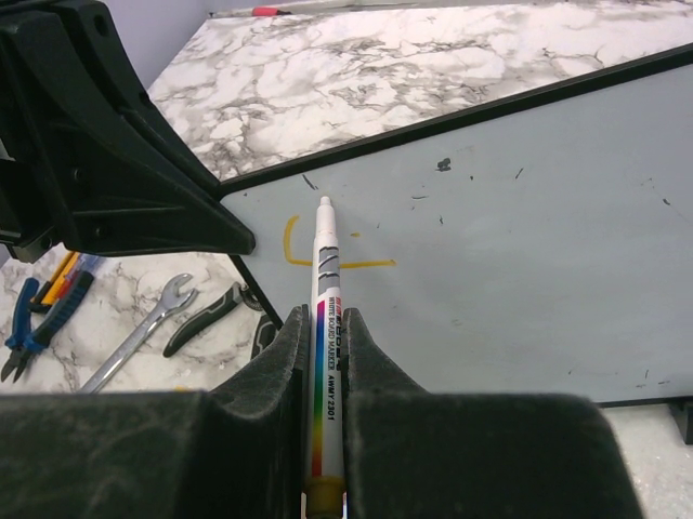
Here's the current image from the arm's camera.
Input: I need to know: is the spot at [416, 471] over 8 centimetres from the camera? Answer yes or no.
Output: no
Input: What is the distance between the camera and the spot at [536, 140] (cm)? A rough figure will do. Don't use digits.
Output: sixteen centimetres
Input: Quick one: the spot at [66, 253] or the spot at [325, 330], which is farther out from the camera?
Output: the spot at [66, 253]
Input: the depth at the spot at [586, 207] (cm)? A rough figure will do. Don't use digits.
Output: eighteen centimetres
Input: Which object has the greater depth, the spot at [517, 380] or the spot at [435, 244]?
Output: the spot at [517, 380]
